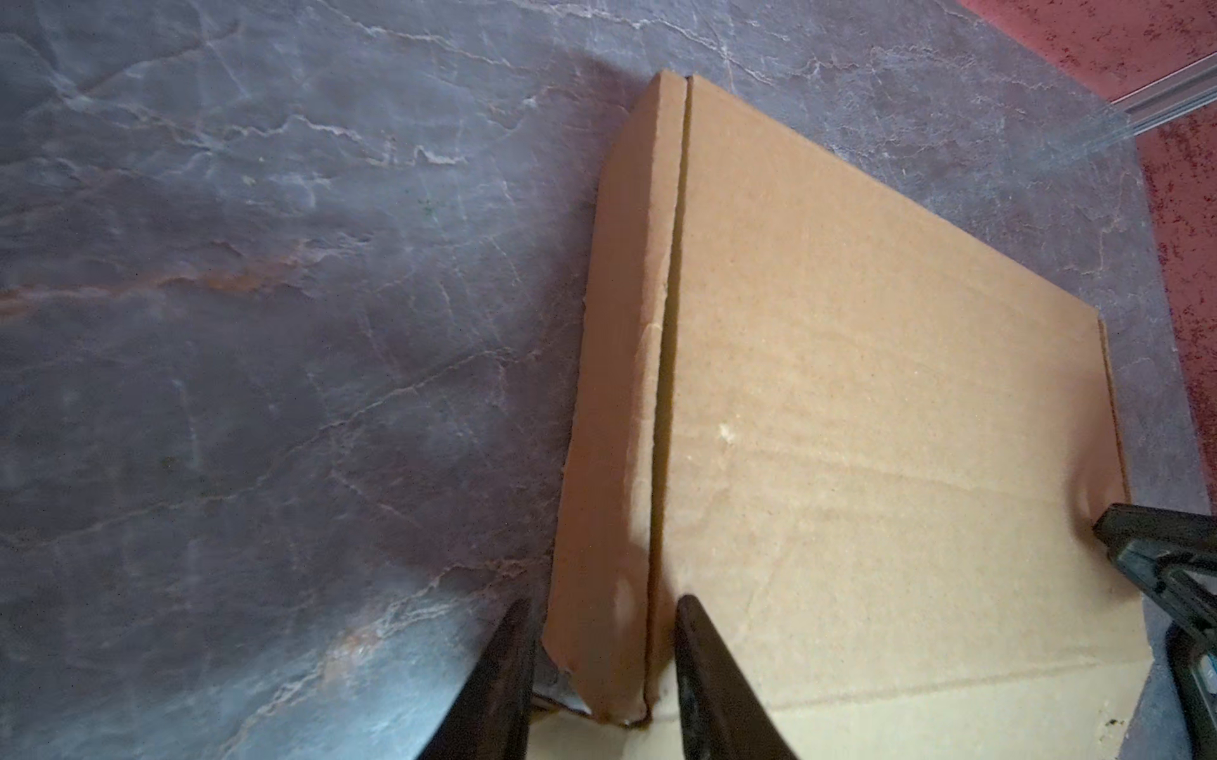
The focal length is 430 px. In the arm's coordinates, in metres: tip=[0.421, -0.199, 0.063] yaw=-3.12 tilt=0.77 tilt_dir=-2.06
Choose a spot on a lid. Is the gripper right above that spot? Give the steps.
Lid: at (856, 395)
Going straight down, the gripper lands at: (604, 618)
Error right in the image ≈ 0.087 m
Error up in the image ≈ 0.051 m
Image right, in the arm's axes = (cos(yaw), sin(yaw)) = (cos(-3.12), sin(-3.12)) = (-1.000, -0.022)
Image up, in the arm's axes = (-sin(yaw), cos(yaw)) = (0.022, -1.000)
Move = error right × image right + error up × image up = 0.087 × (-1.000, -0.022) + 0.051 × (0.022, -1.000) = (-0.086, -0.053) m
New position = tip + move = (0.421, -0.199) + (-0.086, -0.053) = (0.335, -0.252) m
Length of the move = √((-0.086)² + (-0.053)²) = 0.101 m
Lined up (within 0.02 m)? 0.101 ≥ 0.02, so no
